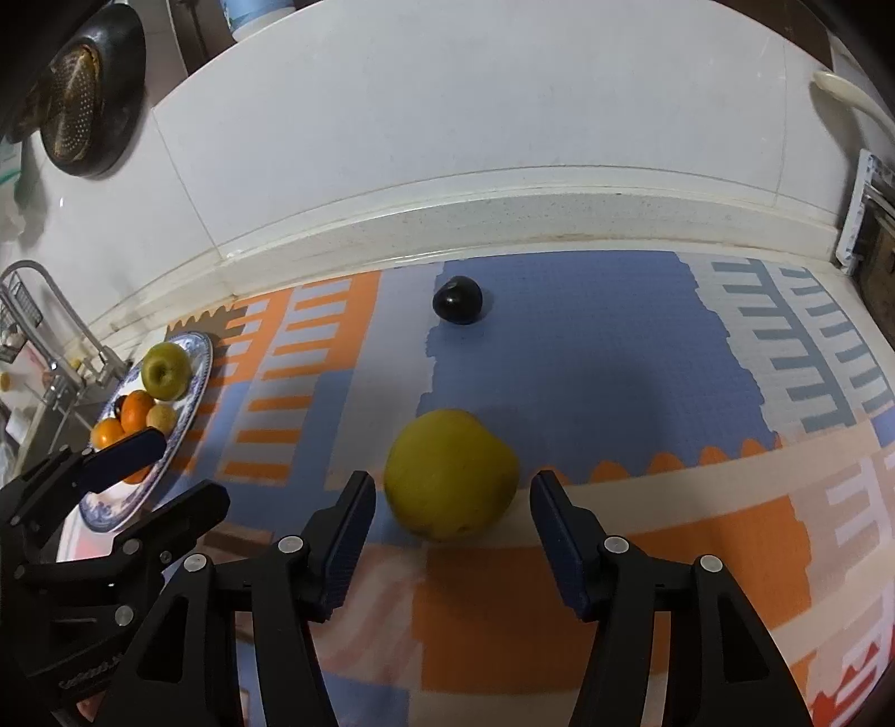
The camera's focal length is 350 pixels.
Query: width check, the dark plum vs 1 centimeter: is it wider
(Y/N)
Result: Y.
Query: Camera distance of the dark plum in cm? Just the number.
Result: 20.0
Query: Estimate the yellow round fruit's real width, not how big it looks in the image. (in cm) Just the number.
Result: 4.6
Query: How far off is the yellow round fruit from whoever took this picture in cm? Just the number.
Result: 10.5
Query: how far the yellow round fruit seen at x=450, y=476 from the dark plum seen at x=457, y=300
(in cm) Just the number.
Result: 12.3
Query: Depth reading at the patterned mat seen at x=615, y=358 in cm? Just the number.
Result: 17.5
